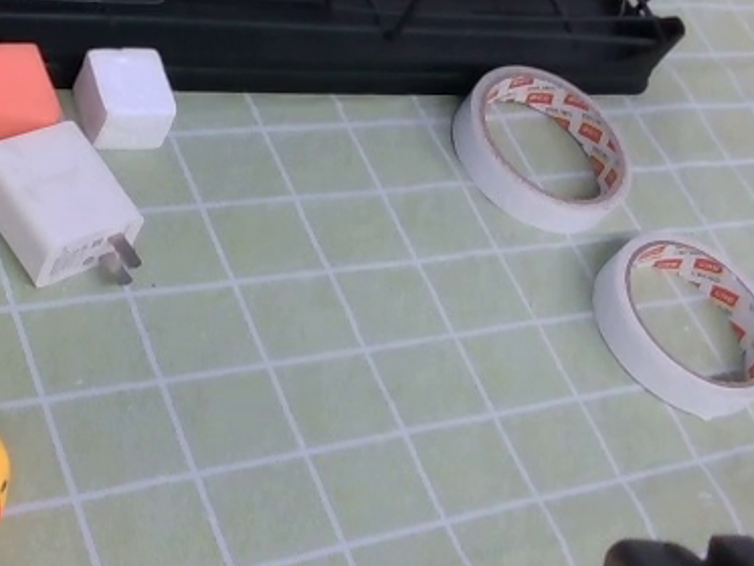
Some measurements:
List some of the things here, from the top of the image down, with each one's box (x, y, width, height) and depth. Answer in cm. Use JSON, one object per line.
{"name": "white cube", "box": [73, 49, 103, 101], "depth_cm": 50.5}
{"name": "white tape roll", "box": [453, 67, 178, 167], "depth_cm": 63.6}

